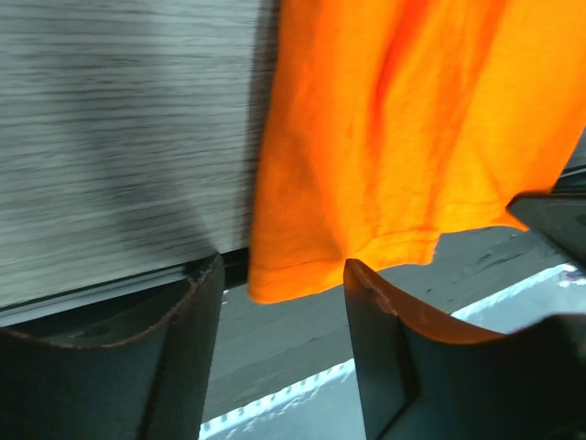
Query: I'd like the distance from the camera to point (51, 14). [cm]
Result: around 8.0 cm
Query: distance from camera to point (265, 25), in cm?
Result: around 10.3 cm
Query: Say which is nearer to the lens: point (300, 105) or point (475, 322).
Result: point (300, 105)
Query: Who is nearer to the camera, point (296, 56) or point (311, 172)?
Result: point (296, 56)
